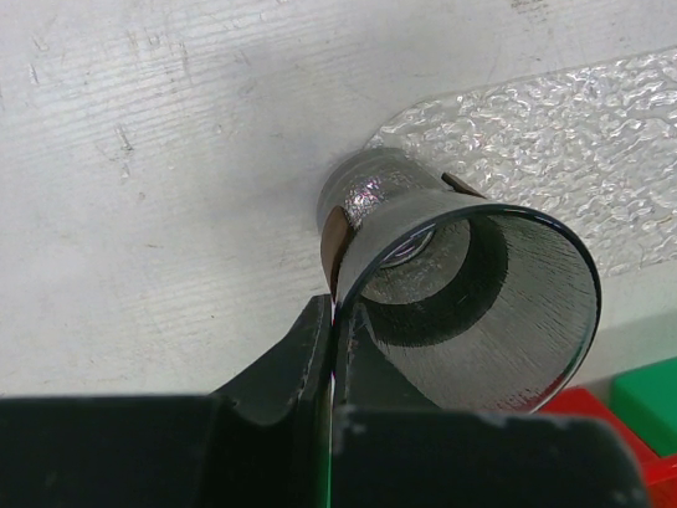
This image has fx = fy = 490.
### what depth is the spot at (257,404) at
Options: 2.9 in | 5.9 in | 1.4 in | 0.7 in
2.9 in

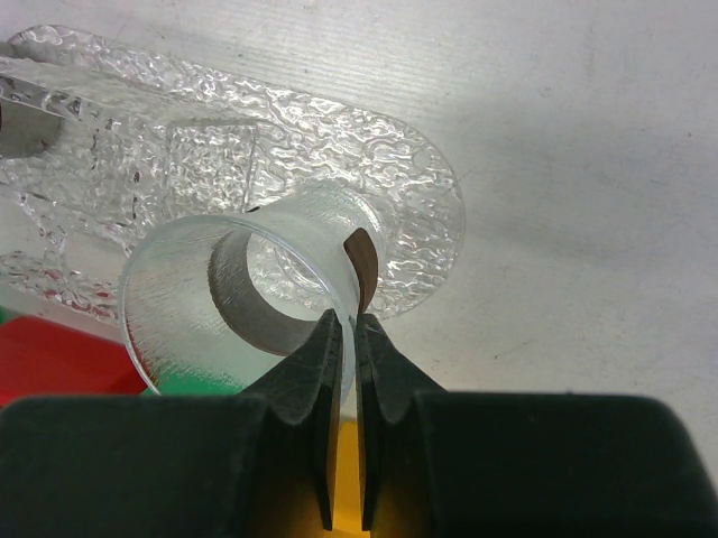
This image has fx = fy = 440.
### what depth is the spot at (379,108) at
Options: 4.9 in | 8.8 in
8.8 in

